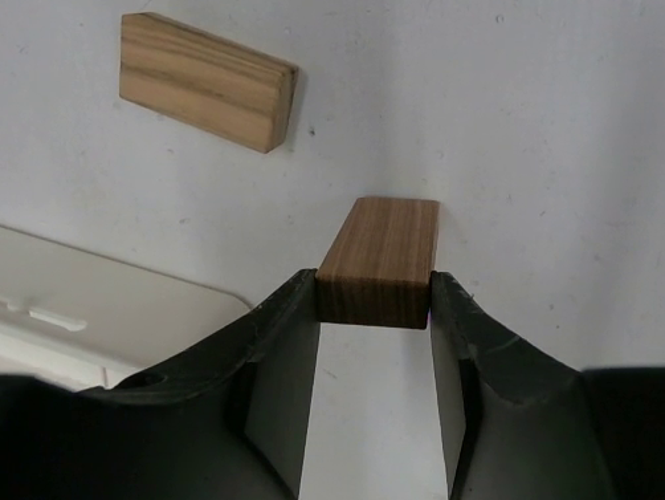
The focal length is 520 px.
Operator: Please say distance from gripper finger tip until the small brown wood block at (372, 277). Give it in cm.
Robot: 1.4 cm
